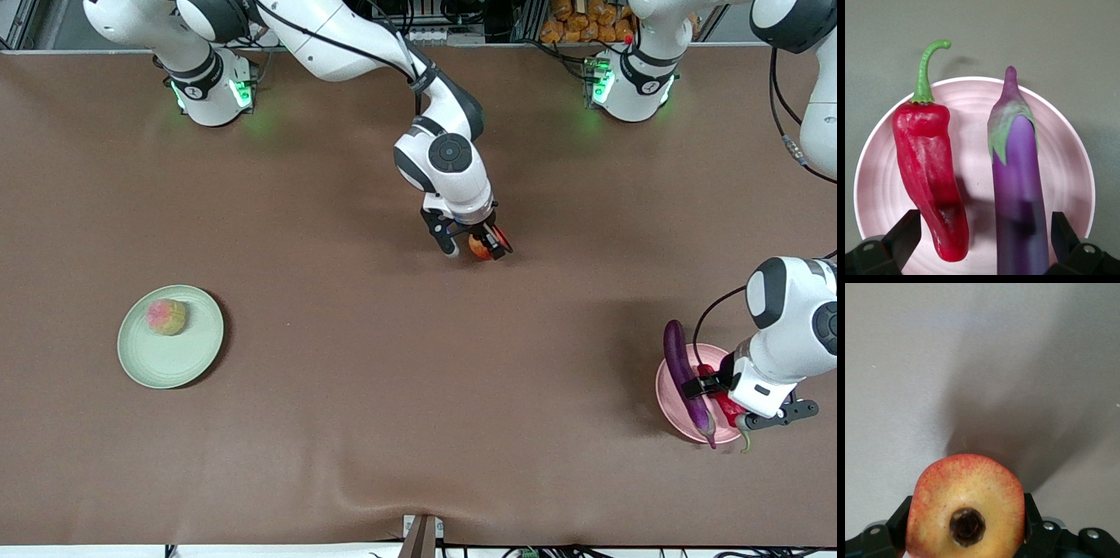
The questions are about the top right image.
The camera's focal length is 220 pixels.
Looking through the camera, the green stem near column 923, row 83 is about 6.7 inches away.
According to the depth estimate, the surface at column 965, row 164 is 8.0 inches from the camera.
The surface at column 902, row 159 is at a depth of 6.8 inches.
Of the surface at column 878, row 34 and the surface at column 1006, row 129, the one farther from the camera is the surface at column 878, row 34.
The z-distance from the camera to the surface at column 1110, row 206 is 7.8 inches.
